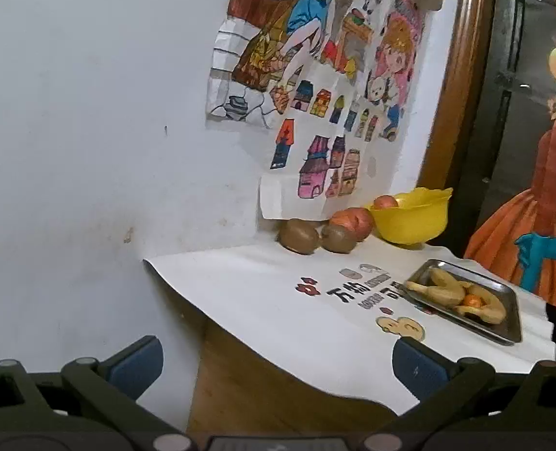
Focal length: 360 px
- camera depth of pixel [404, 163] (inches): 38.0
- depth of pixel [302, 276] (inches): 18.7
- greater camera distance (pixel [482, 305], pixel [477, 253]): pixel [477, 253]
